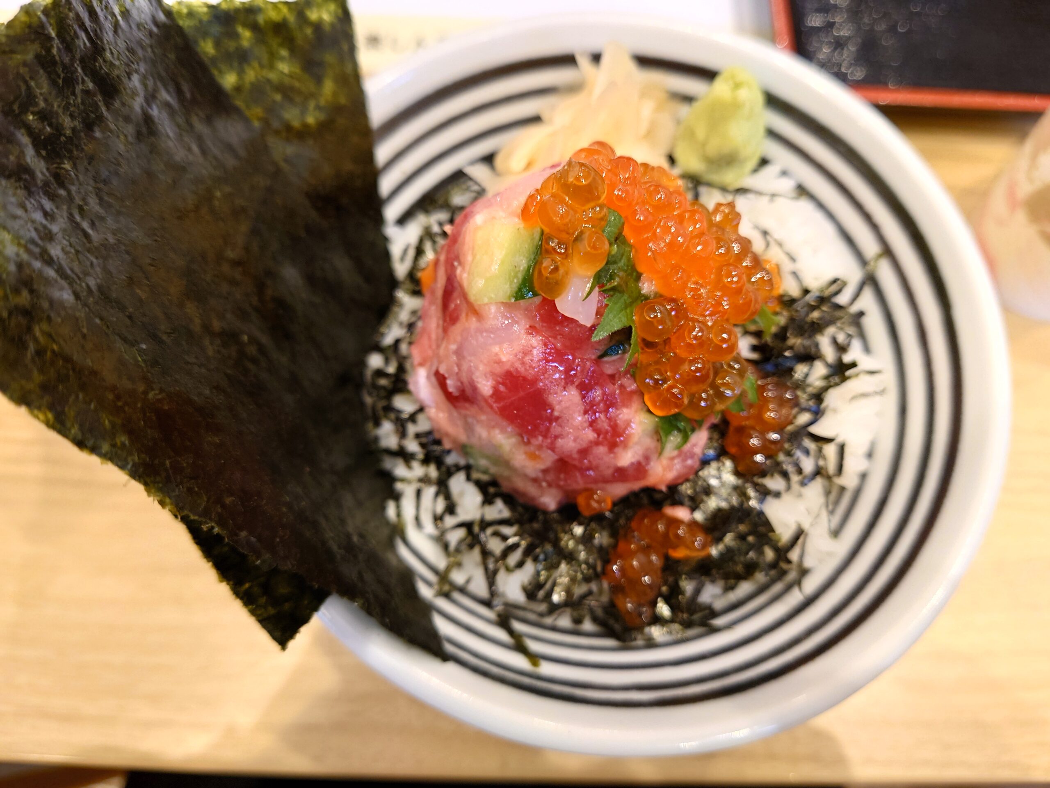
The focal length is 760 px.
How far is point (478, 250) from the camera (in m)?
0.174
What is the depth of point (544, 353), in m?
0.174
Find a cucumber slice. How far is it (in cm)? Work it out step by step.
Location: (501, 259)
Endpoints: (479, 303), (521, 223)
Apparent size = √((521 − 479)² + (303 − 223)²) = 90 px
True size ≈ 2.0 cm
Depth = focal length × true size ÷ apparent size = 760 × 2.0 ÷ 90 = 16.9 cm
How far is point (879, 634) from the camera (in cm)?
17.4
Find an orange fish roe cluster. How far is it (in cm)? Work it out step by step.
Location: (673, 266)
Endpoints: (570, 159), (742, 381)
Apparent size = √((742 − 570)² + (381 − 159)²) = 281 px
True size ≈ 5.9 cm
Depth = focal length × true size ÷ apparent size = 760 × 5.9 ÷ 281 = 16.0 cm
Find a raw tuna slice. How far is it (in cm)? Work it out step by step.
Location: (533, 387)
Endpoints: (436, 261), (625, 494)
Apparent size = √((625 − 436)² + (494 − 261)²) = 300 px
True size ≈ 7.2 cm
Depth = focal length × true size ÷ apparent size = 760 × 7.2 ÷ 300 = 18.2 cm
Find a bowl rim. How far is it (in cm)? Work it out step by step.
Location: (891, 628)
Endpoints: (638, 754), (796, 56)
Apparent size = √((796 − 638)² + (754 − 56)²) = 716 px
True size ≈ 16.4 cm
Depth = focal length × true size ÷ apparent size = 760 × 16.4 ÷ 716 = 17.4 cm
